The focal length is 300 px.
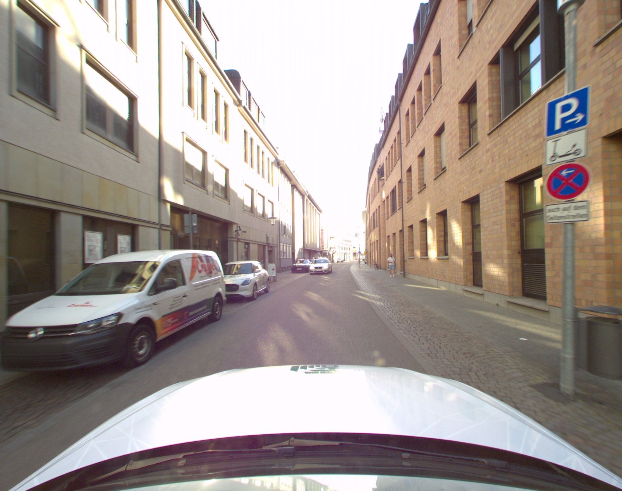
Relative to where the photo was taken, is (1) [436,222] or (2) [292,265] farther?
(2) [292,265]

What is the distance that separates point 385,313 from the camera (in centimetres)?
777

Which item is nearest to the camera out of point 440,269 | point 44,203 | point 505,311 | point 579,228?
point 579,228

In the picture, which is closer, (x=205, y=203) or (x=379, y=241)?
(x=205, y=203)

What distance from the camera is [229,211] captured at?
18475 mm

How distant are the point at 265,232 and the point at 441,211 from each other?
53.4 feet

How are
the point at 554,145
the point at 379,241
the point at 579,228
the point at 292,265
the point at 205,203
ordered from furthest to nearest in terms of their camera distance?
the point at 292,265 > the point at 379,241 > the point at 205,203 > the point at 579,228 > the point at 554,145

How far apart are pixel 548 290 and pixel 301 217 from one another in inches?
1590

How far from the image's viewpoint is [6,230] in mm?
5856

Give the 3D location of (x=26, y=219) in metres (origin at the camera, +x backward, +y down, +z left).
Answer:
(-6.41, -0.55, 6.18)

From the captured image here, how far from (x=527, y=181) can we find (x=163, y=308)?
947cm

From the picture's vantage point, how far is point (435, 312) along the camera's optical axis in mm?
7998

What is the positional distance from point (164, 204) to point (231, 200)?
7160 mm

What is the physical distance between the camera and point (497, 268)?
8.70 meters

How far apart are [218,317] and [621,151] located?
878 centimetres

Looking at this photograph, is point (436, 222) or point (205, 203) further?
point (205, 203)

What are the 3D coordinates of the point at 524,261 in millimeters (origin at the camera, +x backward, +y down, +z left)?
(-8013, 429, -5781)

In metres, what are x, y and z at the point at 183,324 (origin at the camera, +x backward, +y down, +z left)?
(-5.66, 1.51, 2.46)

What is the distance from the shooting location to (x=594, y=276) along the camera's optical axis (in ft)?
17.7

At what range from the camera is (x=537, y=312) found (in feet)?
22.8

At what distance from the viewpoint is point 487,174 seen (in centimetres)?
926

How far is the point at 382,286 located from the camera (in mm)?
15136

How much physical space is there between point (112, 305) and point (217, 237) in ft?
46.1
